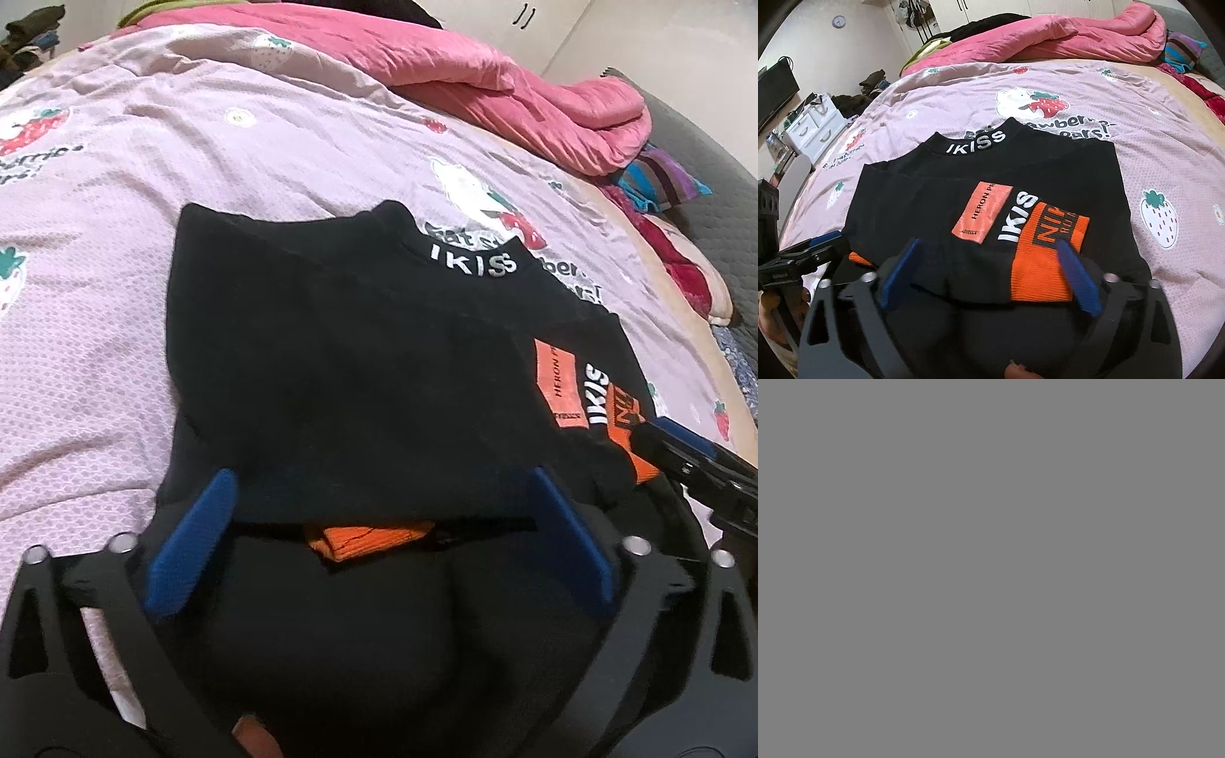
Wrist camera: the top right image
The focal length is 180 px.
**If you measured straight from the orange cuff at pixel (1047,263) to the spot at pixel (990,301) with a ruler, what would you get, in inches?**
2.1 inches

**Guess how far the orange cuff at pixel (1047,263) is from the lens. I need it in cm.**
12.6 centimetres

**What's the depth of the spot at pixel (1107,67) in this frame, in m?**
0.375 metres

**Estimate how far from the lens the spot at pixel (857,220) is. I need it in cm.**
20.9 centimetres

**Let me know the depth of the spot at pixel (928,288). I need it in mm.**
135 millimetres

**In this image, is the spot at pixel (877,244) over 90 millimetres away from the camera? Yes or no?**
Yes

